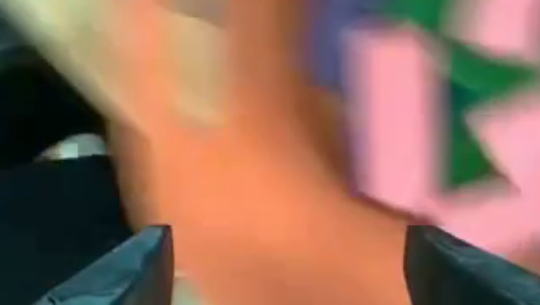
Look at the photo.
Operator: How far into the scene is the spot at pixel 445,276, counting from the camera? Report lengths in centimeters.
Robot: ~8.9 centimeters
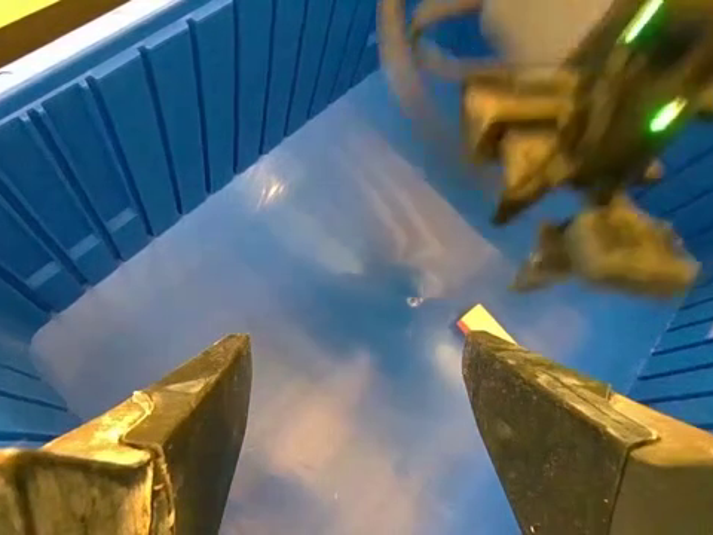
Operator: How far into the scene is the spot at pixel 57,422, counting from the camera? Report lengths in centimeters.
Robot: ~24.1 centimeters
